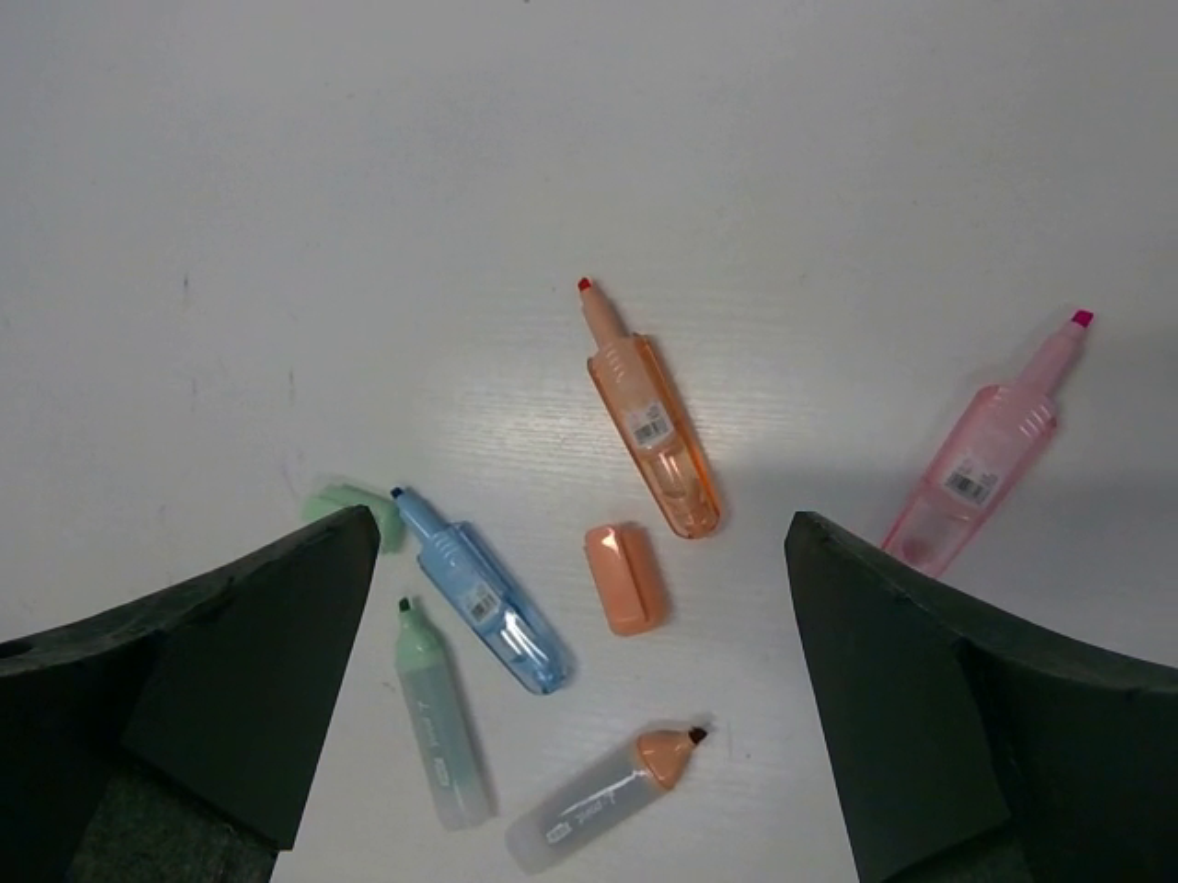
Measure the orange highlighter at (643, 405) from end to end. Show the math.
True size: about 11.4 cm
Opposite edges: (582, 279), (706, 534)
Size in the image = sqrt((706 - 582)^2 + (534 - 279)^2) = 284 px
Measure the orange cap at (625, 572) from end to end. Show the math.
True size: about 4.3 cm
Opposite edges: (610, 525), (644, 630)
Size in the image = sqrt((644 - 610)^2 + (630 - 525)^2) = 110 px
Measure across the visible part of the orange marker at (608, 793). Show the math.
True size: about 2.5 cm
Opposite edges: (591, 767), (625, 818)
Size in the image = sqrt((625 - 591)^2 + (818 - 767)^2) = 61 px
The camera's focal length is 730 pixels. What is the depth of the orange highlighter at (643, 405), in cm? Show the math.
Depth = focal length * true size / size in the image = 730 * 11.4 / 284 = 29.3 cm
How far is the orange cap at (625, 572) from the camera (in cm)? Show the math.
Depth = focal length * true size / size in the image = 730 * 4.3 / 110 = 28.5 cm
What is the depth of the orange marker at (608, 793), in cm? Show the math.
Depth = focal length * true size / size in the image = 730 * 2.5 / 61 = 29.9 cm
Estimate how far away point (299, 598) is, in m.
0.116
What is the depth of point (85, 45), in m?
0.401
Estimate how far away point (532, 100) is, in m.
0.311
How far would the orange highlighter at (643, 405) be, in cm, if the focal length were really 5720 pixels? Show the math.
Depth = focal length * true size / size in the image = 5720 * 11.4 / 284 = 229.6 cm
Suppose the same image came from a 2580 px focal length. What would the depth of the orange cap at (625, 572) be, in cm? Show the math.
Depth = focal length * true size / size in the image = 2580 * 4.3 / 110 = 100.9 cm
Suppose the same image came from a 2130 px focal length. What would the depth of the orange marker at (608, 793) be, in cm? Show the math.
Depth = focal length * true size / size in the image = 2130 * 2.5 / 61 = 87.3 cm
